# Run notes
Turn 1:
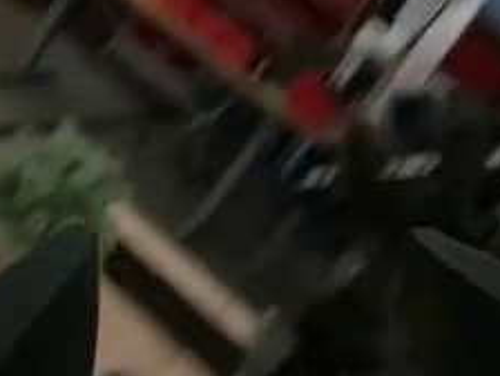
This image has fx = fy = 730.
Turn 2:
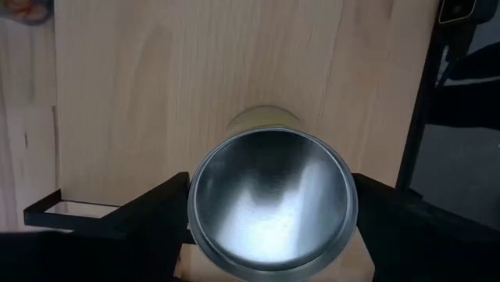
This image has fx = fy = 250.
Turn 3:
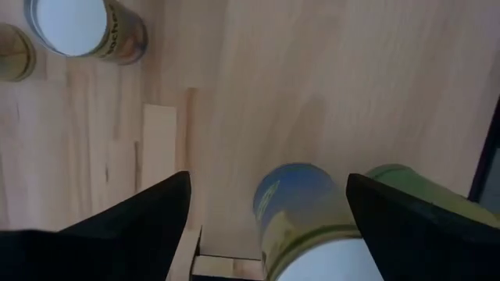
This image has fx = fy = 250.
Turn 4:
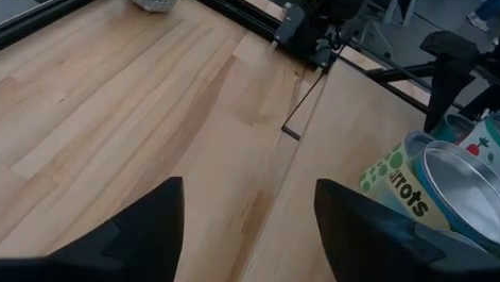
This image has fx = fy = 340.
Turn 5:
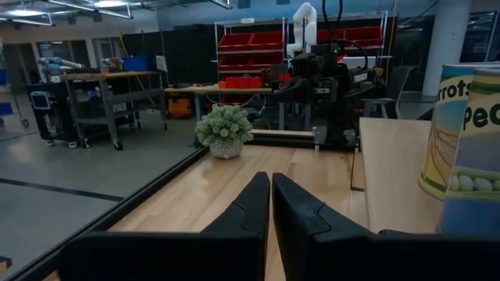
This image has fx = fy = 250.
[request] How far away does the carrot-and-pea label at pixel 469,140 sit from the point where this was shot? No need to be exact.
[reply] 130 mm
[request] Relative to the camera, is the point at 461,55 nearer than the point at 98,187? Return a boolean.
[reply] false
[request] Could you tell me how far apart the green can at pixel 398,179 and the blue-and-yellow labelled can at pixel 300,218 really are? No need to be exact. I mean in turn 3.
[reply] 89 mm
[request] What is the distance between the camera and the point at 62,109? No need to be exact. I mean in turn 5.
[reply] 3683 mm
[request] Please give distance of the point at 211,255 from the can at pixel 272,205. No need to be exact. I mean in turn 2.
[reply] 32 mm
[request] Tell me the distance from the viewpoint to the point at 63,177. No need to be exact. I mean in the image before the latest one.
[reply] 354 mm
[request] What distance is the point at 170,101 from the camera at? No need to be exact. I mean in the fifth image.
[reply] 5190 mm
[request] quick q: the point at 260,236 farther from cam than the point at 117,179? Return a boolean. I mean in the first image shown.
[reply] true
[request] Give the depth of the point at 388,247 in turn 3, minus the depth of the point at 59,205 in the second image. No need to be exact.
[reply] -114 mm
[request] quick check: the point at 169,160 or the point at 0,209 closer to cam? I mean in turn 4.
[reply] the point at 0,209
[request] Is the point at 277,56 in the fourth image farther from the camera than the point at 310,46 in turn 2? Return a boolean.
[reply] true
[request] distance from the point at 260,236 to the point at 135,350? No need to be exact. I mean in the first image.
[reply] 3184 mm
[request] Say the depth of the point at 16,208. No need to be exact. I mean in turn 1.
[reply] 630 mm
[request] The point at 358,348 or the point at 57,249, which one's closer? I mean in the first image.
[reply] the point at 57,249
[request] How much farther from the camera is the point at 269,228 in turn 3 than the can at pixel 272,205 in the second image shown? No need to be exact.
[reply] 37 mm
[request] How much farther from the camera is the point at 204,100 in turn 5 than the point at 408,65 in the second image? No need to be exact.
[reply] 3897 mm
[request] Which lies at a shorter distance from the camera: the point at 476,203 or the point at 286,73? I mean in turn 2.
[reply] the point at 286,73
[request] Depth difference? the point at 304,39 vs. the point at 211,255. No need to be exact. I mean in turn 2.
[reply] 75 mm
